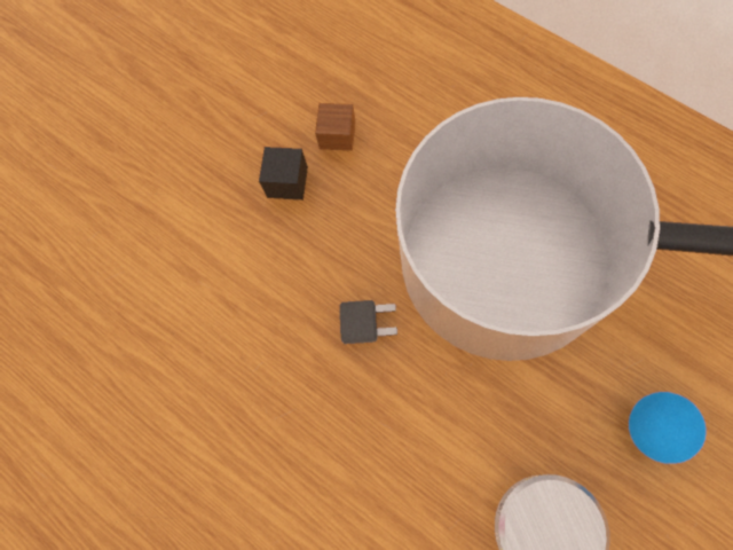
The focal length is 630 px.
**Question:** Need depth of the spot at pixel (493, 273) from the camera.
**Answer:** 23.1 inches

**Question:** How long would a straight line from the pot @ (529, 227) to the ball @ (667, 427) be?
**Answer:** 8.4 inches

**Question:** depth of the block @ (283, 173)
**Answer:** 23.5 inches

**Question:** How far would I have to move to get from the plug @ (363, 321) to the spot at pixel (109, 84) in a straight line?
**Answer:** 15.5 inches

**Question:** Depth of the pot @ (529, 227) from the viewer?
**Answer:** 23.6 inches

**Question:** depth from camera for the ball @ (667, 427)
**Answer:** 19.2 inches

**Question:** What's the depth of the plug @ (363, 321) in this frame?
**Answer:** 22.3 inches

**Question:** The spot at pixel (395, 257) is less than 55 inches from camera, true? Return a boolean.
**Answer:** true

